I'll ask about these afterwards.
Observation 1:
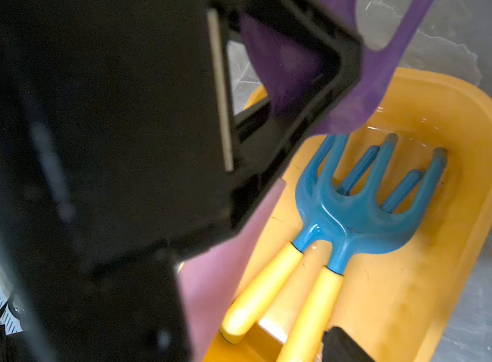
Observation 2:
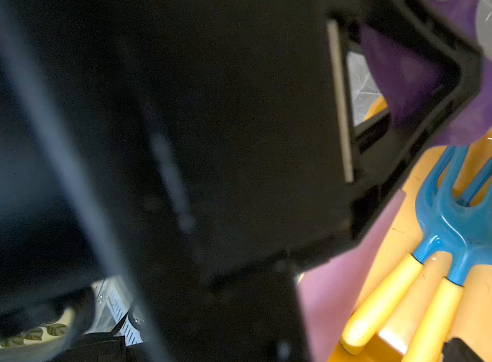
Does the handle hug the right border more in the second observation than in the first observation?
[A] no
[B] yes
[B]
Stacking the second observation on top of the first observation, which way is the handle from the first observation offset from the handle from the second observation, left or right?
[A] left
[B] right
[A]
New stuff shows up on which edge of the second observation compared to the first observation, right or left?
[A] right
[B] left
[B]
